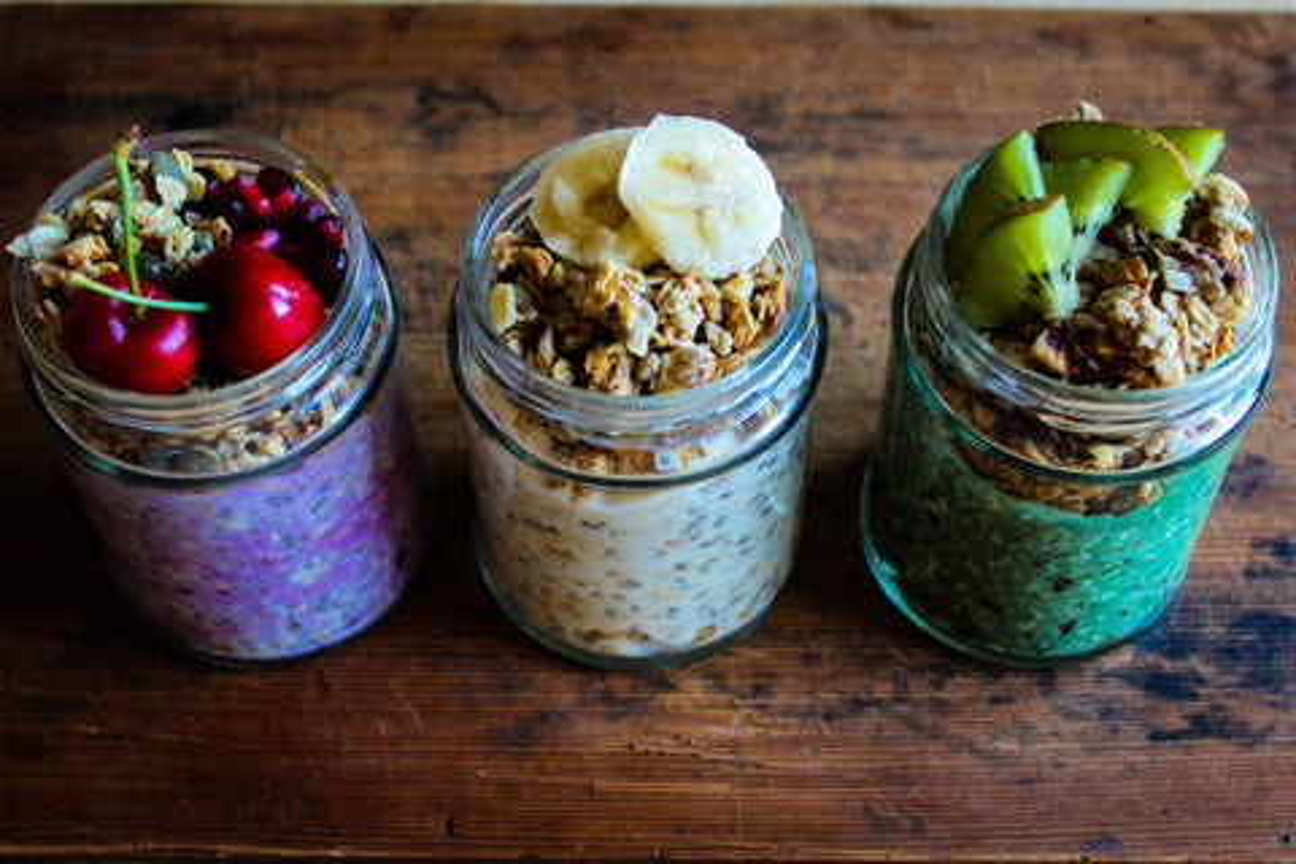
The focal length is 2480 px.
Input: So how far away from us is the green kiwi at 1135,149 in this picture?
a: 183 mm b: 300 mm c: 112 mm d: 490 mm
Output: d
Input: What's the z-distance of pixel 1256,85 from the camera?
a: 940 mm b: 433 mm c: 638 mm
Output: c
Input: what is distance between the overnight oats at 1067,387 and the green kiwi at 1135,149
a: 33 mm b: 53 mm
Output: b
Input: How far from the camera would you say the banana slice at 700,195 is?
a: 488 mm b: 309 mm
Output: a
Input: Estimate the camera's range to the glass mason jar at 252,460.
a: 494 mm b: 790 mm
Output: a
Input: Give the 3D distance separating the red cherry at 255,306 and the banana slice at 700,195.
a: 148 mm b: 90 mm c: 33 mm d: 54 mm
Output: b
Input: From where this photo was taken, how far away is the red cherry at 255,306?
a: 895 mm b: 482 mm
Output: b
Input: I'd like the distance from the camera to the glass jar with cream oats at 635,433.
a: 487 mm b: 820 mm
Output: a
